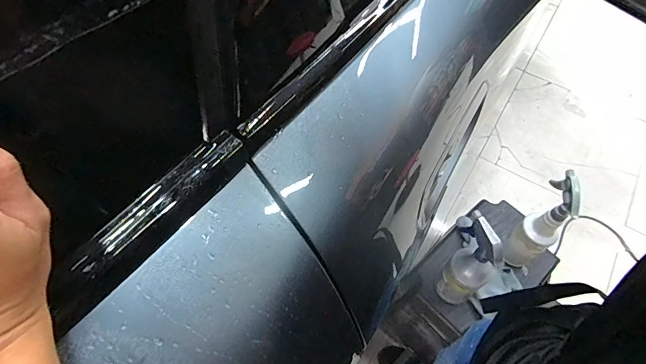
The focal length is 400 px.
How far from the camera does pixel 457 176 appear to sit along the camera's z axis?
165.2cm

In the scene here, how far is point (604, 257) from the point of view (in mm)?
1468

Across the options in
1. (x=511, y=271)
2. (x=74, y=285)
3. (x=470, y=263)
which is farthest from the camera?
(x=511, y=271)

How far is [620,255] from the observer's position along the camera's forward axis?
4.858 ft

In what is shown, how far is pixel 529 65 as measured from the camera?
2.07m

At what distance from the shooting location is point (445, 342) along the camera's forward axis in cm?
106.6

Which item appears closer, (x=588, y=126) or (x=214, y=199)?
(x=214, y=199)

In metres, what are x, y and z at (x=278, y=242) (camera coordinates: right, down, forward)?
(-0.033, 0.044, 0.293)

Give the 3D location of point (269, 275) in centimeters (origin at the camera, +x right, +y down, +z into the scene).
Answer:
(-3.9, 6.7, 28.6)

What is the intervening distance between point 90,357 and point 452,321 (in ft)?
3.00

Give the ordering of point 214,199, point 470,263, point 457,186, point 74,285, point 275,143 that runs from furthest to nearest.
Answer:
point 457,186 > point 470,263 > point 275,143 > point 214,199 > point 74,285

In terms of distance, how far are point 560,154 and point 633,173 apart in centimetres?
29.8

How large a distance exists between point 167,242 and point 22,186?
3.86 inches

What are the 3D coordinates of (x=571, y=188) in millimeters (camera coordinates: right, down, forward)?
(507, 13, 808)

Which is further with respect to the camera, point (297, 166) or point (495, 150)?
point (495, 150)

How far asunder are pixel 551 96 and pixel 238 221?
2.09m

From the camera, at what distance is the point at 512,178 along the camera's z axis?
1694 millimetres

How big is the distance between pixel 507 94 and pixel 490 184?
0.58 meters

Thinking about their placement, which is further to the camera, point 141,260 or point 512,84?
point 512,84

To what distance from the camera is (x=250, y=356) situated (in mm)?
273

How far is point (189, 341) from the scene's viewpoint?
25.4 cm

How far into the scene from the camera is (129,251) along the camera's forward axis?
25.0cm

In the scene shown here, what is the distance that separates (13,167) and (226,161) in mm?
133
